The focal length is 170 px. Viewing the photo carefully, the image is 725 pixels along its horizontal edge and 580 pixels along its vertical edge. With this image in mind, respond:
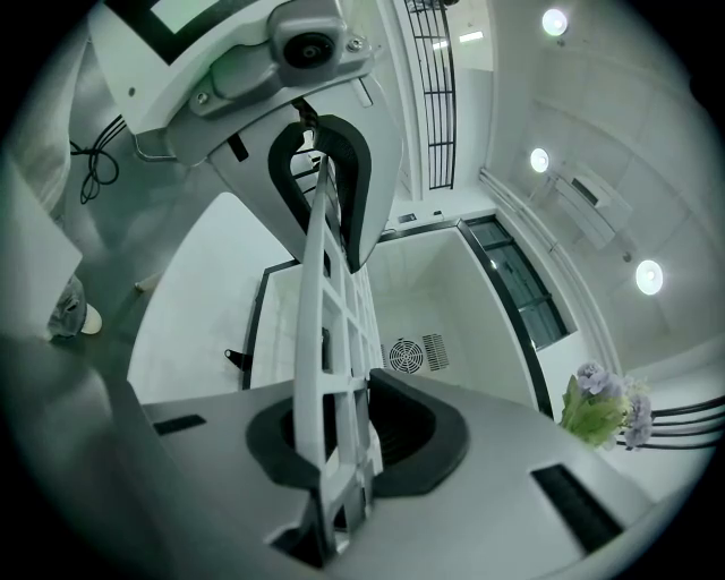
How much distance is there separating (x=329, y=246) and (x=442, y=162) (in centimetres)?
528.6

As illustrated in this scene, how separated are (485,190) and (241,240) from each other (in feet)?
19.356

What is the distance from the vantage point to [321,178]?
0.116 m

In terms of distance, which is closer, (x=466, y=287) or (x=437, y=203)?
(x=466, y=287)

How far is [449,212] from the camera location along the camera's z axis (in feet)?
12.788

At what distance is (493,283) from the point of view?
0.229 meters

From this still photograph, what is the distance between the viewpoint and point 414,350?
0.400 m

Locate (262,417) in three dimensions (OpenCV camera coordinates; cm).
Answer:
(-3.3, 4.3, 4.3)

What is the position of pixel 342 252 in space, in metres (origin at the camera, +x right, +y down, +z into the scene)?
(-0.012, -0.022, 0.105)

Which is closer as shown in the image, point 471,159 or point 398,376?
point 398,376

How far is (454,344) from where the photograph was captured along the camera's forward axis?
0.382 m

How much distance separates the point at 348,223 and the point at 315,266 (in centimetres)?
3.5

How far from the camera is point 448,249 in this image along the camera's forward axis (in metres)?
0.335

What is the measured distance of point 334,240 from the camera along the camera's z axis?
10.7 cm

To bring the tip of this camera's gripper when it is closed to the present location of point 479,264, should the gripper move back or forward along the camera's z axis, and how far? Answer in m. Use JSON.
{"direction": "forward", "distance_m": 0.146}

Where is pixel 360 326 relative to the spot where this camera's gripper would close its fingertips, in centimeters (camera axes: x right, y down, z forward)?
(0.6, -2.4, 1.6)

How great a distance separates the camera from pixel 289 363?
1.118ft

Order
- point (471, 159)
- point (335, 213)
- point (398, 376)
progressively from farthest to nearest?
point (471, 159), point (335, 213), point (398, 376)

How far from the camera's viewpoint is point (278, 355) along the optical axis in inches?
12.40

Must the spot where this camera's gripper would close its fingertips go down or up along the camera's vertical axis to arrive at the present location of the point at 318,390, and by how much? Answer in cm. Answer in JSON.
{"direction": "up", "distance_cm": 1.9}

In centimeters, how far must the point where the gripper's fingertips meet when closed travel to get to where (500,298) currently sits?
24.2

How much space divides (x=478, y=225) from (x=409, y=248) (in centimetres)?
487.2

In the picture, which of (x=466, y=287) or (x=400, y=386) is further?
(x=466, y=287)

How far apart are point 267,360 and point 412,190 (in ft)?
16.873

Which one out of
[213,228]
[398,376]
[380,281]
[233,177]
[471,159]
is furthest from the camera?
[471,159]

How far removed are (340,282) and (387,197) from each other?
5.9 cm

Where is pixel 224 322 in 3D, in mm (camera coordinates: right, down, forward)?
(-253, 65, 261)
